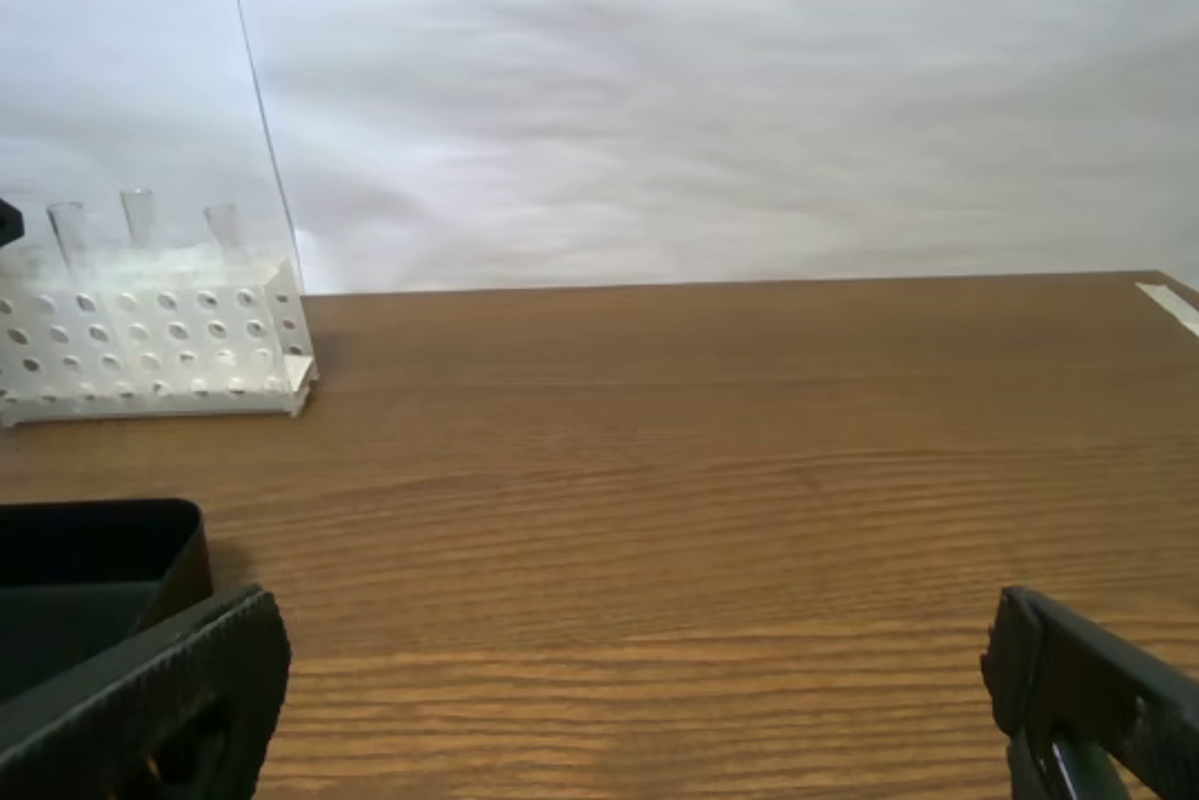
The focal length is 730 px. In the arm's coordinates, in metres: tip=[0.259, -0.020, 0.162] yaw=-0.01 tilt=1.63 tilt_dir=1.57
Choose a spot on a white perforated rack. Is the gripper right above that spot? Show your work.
White perforated rack: at (127, 347)
Where the gripper would land: below the picture
Gap right in the picture ≈ -0.321 m
Gap up in the picture ≈ 0.291 m
Picture right, in the arm's axes = (cos(yaw), sin(yaw)) = (cos(-0.01), sin(-0.01)) = (1.000, -0.010)
Picture up, in the arm's axes = (-sin(yaw), cos(yaw)) = (0.010, 1.000)
Move = gap right * picture right + gap up * picture up = -0.321 * (1.000, -0.010) + 0.291 * (0.010, 1.000) = (-0.318, 0.294) m
New position = tip + move = (0.259, -0.020) + (-0.318, 0.294) = (-0.059, 0.274) m
Length of the move = sqrt((-0.318)^2 + 0.294^2) = 0.433 m
Lined up (within 0.02 m)? 0.433 >= 0.02, so no
